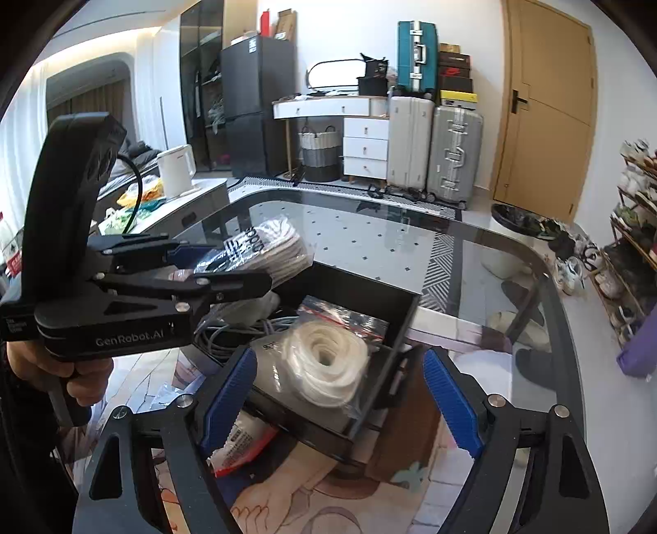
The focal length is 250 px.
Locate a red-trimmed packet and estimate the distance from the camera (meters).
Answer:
(238,443), 0.156 meters

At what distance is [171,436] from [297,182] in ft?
8.284

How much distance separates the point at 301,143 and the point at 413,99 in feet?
3.842

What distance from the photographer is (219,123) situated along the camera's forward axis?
2.339 meters

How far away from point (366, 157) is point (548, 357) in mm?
2158

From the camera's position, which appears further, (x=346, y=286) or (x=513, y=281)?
(x=513, y=281)

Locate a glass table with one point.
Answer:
(369, 242)

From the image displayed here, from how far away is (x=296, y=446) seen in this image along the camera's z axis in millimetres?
181

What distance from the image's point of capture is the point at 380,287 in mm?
220

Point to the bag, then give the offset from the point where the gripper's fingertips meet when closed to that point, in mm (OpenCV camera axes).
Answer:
[267, 250], offset (-44, -57, 17)

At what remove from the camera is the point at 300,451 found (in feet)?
0.583

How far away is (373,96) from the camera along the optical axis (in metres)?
1.617

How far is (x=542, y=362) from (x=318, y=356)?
0.927ft

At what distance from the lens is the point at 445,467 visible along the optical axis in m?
0.160

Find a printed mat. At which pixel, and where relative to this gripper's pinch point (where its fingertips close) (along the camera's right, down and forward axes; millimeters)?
[287, 484], offset (-43, 123, 24)

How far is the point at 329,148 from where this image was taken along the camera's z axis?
2158 millimetres

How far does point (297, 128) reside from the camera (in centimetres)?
227.0

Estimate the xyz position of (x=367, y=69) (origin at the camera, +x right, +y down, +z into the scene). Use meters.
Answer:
(0.231, -1.784, 1.511)

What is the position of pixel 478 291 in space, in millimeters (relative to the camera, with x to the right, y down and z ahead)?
(208, 10, 340)

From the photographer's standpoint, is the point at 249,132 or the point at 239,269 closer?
the point at 239,269
